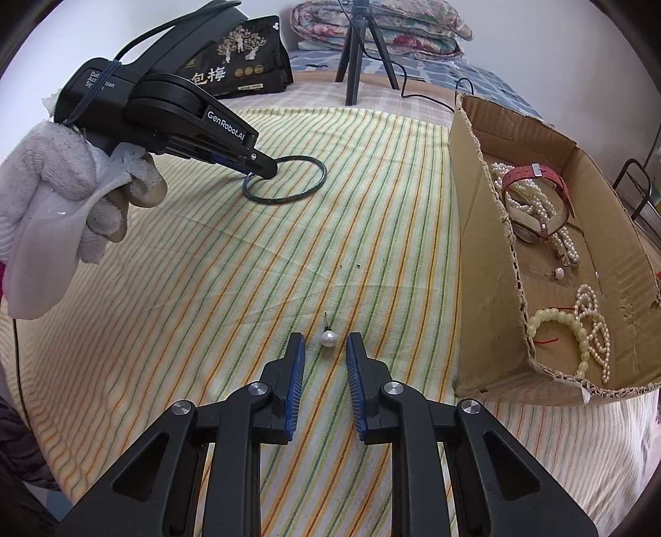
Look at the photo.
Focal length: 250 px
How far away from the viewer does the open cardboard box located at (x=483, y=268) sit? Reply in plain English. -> About 9.9 cm.
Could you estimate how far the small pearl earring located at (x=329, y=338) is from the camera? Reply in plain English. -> Its depth is about 12.1 cm.
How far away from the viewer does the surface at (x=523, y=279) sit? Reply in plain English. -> Approximately 13.0 cm.
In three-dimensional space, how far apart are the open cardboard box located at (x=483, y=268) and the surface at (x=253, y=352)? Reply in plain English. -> Approximately 11.8 cm.
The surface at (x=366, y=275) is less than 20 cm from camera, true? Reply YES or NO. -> YES
